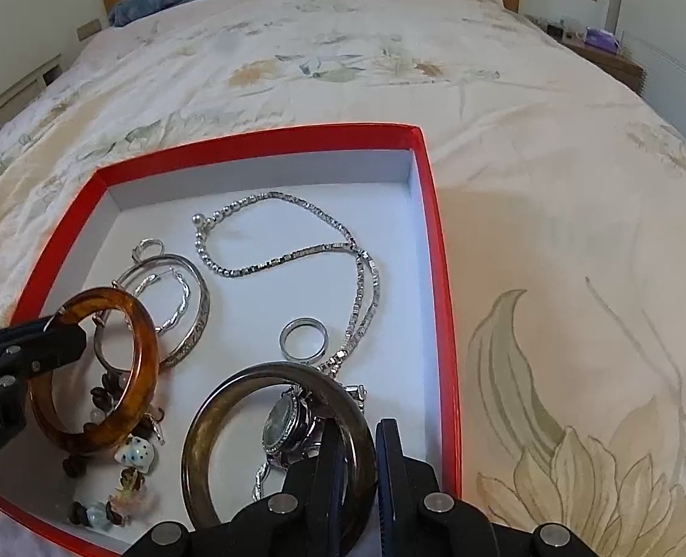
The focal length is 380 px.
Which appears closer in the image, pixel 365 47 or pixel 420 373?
pixel 420 373

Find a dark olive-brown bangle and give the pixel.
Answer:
(205, 424)

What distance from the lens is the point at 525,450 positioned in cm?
11.5

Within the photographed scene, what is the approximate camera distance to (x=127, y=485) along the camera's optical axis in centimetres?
11.3

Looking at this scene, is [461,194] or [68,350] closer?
[68,350]

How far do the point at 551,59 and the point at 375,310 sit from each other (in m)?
0.54

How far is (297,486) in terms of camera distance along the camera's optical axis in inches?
3.22

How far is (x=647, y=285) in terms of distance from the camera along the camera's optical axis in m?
0.15

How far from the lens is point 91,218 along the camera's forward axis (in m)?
0.20

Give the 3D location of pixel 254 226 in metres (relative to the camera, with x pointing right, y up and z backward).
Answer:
(-0.048, 0.029, -0.199)

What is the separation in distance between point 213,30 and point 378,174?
2.626ft

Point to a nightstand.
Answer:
[606,49]

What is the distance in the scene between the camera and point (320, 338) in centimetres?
15.4

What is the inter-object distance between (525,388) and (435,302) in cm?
5.1

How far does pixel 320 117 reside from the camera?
27.5cm

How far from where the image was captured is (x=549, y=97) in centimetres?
30.1

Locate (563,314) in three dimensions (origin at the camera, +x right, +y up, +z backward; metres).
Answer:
(0.096, -0.013, -0.144)

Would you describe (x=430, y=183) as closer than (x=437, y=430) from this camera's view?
No

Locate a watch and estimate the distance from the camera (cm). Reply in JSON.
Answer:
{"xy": [284, 424], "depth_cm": 12.0}

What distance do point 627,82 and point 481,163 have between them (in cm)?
153.1
